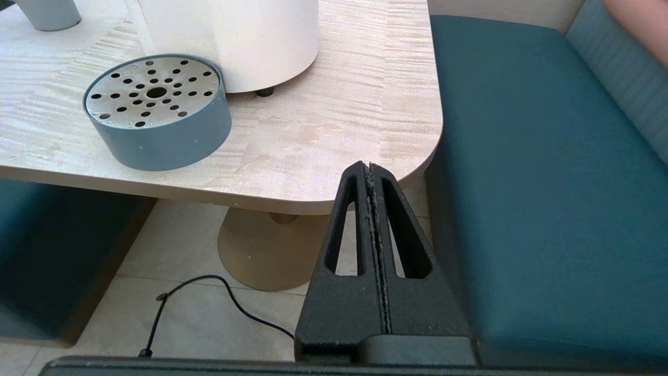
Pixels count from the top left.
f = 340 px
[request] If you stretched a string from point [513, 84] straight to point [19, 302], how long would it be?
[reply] around 128.6 centimetres
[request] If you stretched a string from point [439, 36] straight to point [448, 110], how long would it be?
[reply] around 39.3 centimetres
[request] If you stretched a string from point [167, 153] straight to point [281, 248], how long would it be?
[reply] around 80.4 centimetres
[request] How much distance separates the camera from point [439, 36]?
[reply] around 111.6 centimetres
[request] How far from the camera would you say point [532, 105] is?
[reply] around 88.6 centimetres
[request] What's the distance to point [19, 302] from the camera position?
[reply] around 69.6 centimetres
